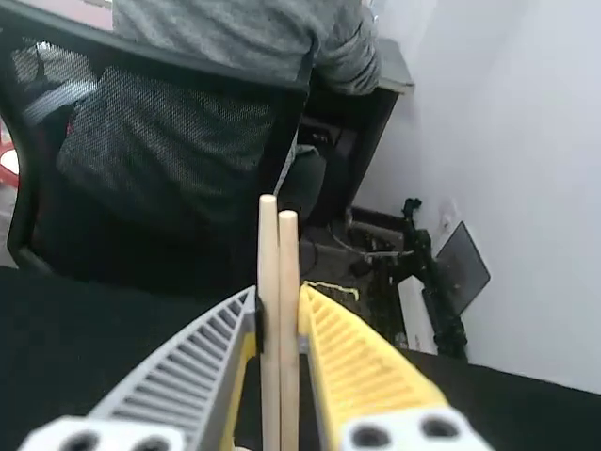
Question: Is the spot at column 88, row 33 or is the spot at column 535, row 347 the farther one from the camera?
Answer: The spot at column 535, row 347.

Question: Between the spot at column 36, row 338 and the spot at column 524, row 15, which is further from where the shot was taken?
Answer: The spot at column 524, row 15.

Question: checking depth order, the spot at column 498, row 22 or the spot at column 252, row 181 nearer the camera?
Answer: The spot at column 252, row 181.

Question: For this image, is the spot at column 582, row 392 less than 1000 mm away from the camera? Write 1 for yes and 0 for no.
Answer: 1

Question: Estimate the true distance between the spot at column 36, row 338 and the spot at column 252, row 181.
Answer: 330 mm.

